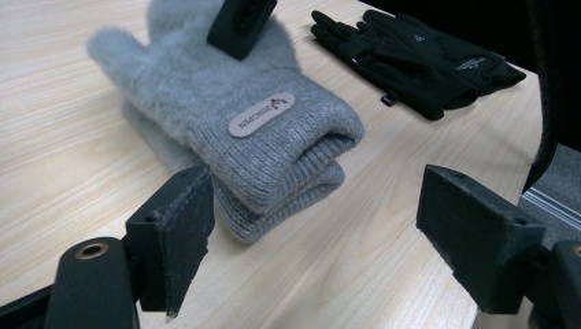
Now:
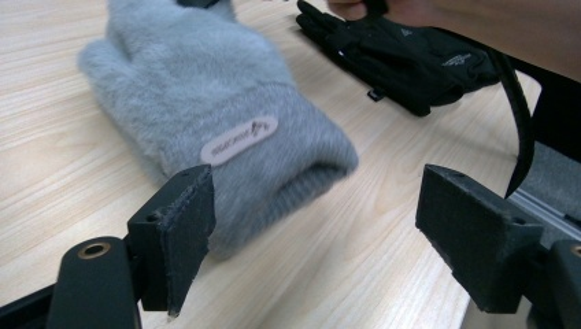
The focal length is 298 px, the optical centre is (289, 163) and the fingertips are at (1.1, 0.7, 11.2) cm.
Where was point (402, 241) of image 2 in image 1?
[415, 240]
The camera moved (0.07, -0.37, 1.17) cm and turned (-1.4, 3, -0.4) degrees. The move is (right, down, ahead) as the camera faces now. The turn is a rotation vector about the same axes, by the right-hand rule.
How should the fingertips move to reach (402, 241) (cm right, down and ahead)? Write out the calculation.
Match in image 1: (415, 240)
Lens distortion: small
Without the rotation = (415, 240) rotated by (1.4, -3, 0.4) degrees = (396, 232)
Shift in y = 232 - 241 = -9 px, too small to triangulate
Estimated depth ~ 18.4 cm
Right of the camera = (x - centre x) * depth / focal length = (402 - 289) * 18.4 / 298 = 7.0 cm
Down from the camera = (y - centre y) * depth / focal length = (241 - 163) * 18.4 / 298 = 4.8 cm
Offset = (right, down, depth) - fingertips = (7.0, 4.8, 18.4) - (1.1, 0.7, 11.2) = (5.9, 4.1, 7.2) cm
Between the fingers? no
